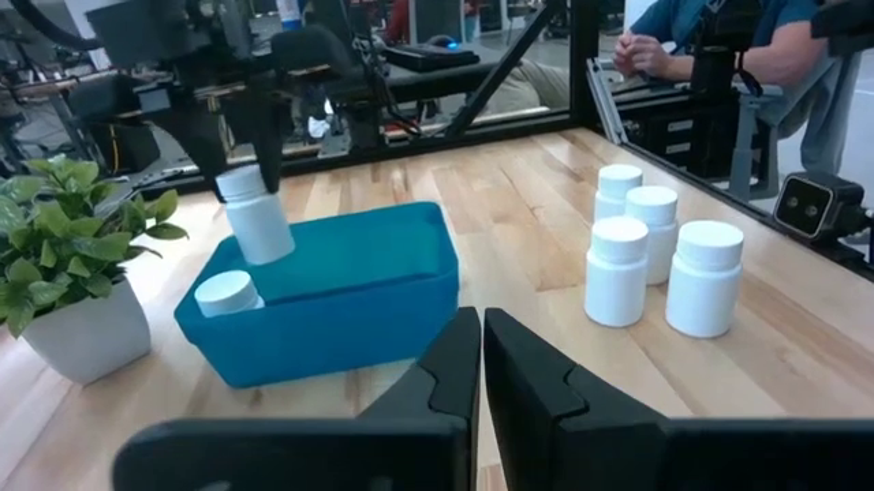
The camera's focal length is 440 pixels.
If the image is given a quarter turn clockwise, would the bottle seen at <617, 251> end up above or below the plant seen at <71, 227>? below
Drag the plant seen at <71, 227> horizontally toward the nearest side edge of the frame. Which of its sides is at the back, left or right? right
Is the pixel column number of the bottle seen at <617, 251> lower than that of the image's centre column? no
